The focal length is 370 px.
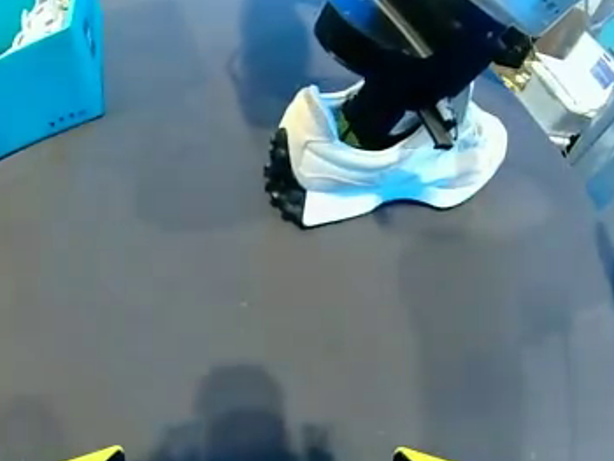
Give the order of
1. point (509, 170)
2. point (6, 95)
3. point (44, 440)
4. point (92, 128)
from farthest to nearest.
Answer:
point (509, 170) → point (92, 128) → point (6, 95) → point (44, 440)

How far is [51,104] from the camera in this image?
347mm

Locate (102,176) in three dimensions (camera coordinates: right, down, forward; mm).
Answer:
(-214, -68, 355)

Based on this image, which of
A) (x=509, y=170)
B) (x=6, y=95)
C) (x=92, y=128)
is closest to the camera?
(x=6, y=95)

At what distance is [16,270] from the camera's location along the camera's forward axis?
0.29 meters

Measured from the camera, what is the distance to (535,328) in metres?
0.33

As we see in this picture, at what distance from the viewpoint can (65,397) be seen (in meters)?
0.24

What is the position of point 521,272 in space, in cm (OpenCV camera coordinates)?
(24.2, 3.3, 36.5)

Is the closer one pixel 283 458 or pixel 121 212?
pixel 283 458

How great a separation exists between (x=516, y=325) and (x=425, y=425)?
14.9cm

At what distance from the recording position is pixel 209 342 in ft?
0.92

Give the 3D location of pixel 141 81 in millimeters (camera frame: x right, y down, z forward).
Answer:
(-213, -215, 443)

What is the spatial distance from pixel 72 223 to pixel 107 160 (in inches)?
3.35

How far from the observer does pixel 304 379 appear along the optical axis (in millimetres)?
276

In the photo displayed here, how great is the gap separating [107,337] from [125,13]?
2.039 feet

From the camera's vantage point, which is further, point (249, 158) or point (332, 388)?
point (249, 158)

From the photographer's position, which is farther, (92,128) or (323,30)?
(92,128)

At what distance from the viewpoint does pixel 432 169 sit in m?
0.33

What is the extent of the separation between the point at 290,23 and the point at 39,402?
24.65 inches

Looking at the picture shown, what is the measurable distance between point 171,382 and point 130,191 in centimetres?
19.8

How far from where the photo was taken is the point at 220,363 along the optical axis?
27.3 centimetres

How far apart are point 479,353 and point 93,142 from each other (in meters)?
0.47

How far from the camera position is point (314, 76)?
479 mm
